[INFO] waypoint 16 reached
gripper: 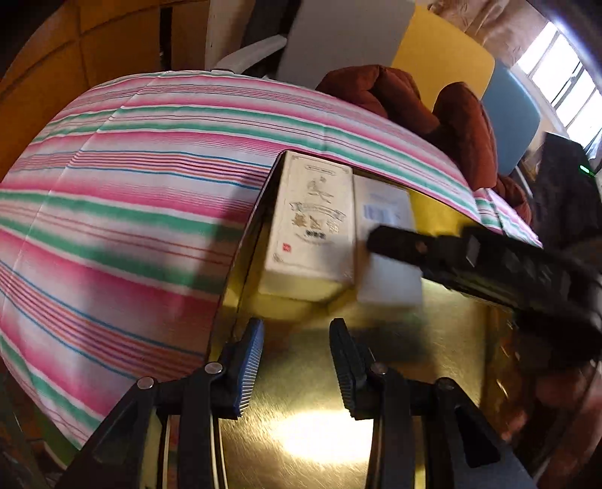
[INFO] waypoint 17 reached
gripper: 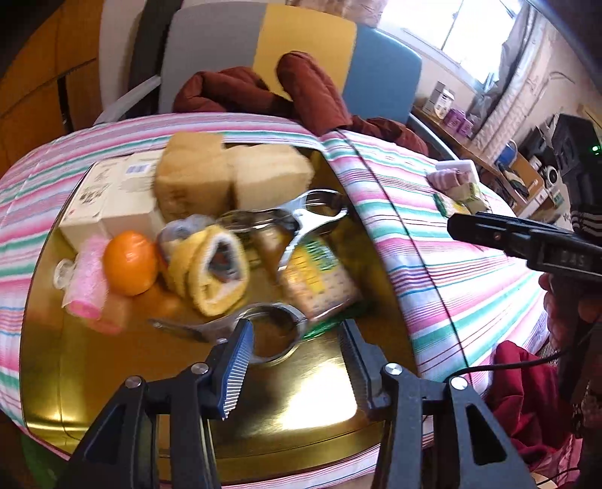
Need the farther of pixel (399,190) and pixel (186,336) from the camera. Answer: pixel (399,190)
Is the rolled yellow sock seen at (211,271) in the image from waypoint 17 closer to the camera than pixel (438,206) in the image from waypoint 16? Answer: yes
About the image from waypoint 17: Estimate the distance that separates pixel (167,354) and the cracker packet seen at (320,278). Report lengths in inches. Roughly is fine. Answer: about 5 inches
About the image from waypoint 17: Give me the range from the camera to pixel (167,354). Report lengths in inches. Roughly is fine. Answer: about 6 inches
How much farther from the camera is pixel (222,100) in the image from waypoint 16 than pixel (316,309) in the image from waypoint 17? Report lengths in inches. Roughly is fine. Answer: 4 inches
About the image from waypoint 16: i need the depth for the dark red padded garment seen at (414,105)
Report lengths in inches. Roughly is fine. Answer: about 12 inches
